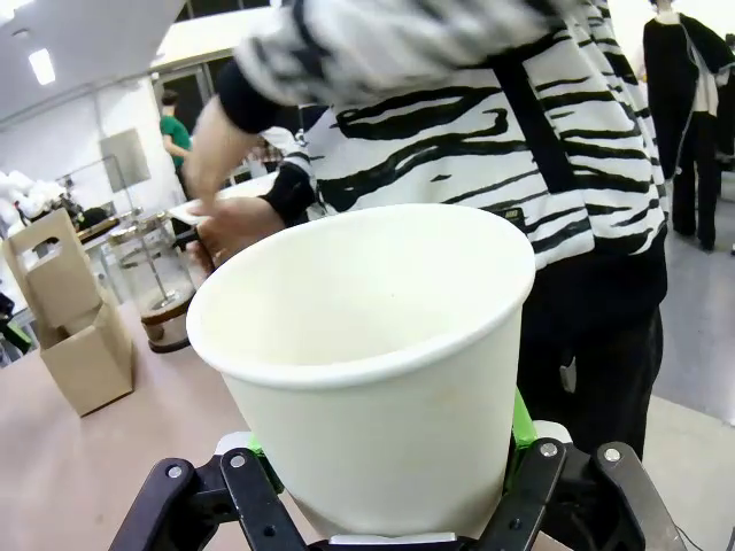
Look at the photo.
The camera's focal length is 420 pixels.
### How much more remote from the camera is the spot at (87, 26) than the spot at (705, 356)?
1.43 m

